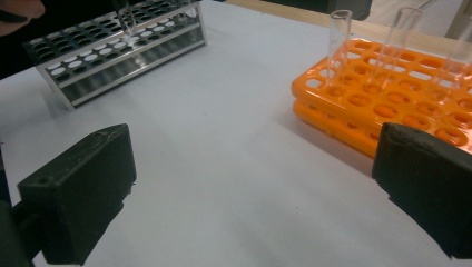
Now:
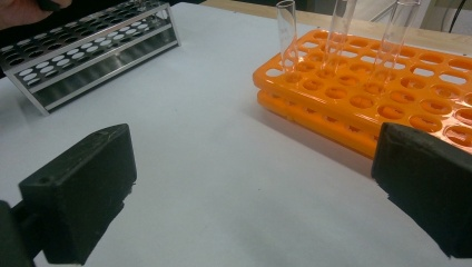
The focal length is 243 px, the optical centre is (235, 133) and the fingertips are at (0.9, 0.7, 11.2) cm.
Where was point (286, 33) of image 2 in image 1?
[336, 44]
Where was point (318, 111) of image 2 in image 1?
[360, 127]
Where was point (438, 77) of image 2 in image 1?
out of view
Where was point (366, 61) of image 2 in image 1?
[415, 77]
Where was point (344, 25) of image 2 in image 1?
[401, 38]
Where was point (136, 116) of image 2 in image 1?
[162, 118]
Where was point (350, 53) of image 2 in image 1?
[398, 68]
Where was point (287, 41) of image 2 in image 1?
[336, 53]
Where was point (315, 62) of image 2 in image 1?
[359, 75]
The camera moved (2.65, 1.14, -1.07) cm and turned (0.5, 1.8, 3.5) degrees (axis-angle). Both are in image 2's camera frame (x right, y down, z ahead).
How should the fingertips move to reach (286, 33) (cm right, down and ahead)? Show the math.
Match in image 1: (336, 44)
Lens distortion: small
Without the rotation = (336, 44) rotated by (-0.5, -1.8, -3.5) degrees = (321, 42)
Parallax in x = 321 - 286 = 35 px
Pixels from centre = 321 - 235 = 86 px
Depth = (focal length * move right - pixels from centre * move ahead) / parallax = (243 * 2.65 - 86 * (-1.07)) / 35 = (643.95 - (-92.02)) / 35 = 735.97 / 35 = 21.0 cm
Right of the camera = (x - centre x) * depth / focal length = (286 - 235) * 21.0 / 243 = 4.4 cm
Down from the camera = (y - centre y) * depth / focal length = (33 - 133) * 21.0 / 243 = -8.6 cm
From the fingertips = (right, down, depth) - fingertips = (4.4, -8.6, 21.0) - (0.9, 0.7, 11.2) = (3.5, -9.3, 9.8) cm
Would the fingertips close on that exact spot? no
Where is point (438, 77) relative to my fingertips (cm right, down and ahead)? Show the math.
Match in image 1: out of view, so can't triangulate
Depth ~ 20.5 cm
Right of the camera ~ 17.3 cm
Down from the camera ~ -4.8 cm
From the fingertips = (right, down, depth) - fingertips = (17.3, -4.8, 20.5) - (0.9, 0.7, 11.2) = (16.4, -5.5, 9.3) cm
Would the fingertips close on that exact spot? no
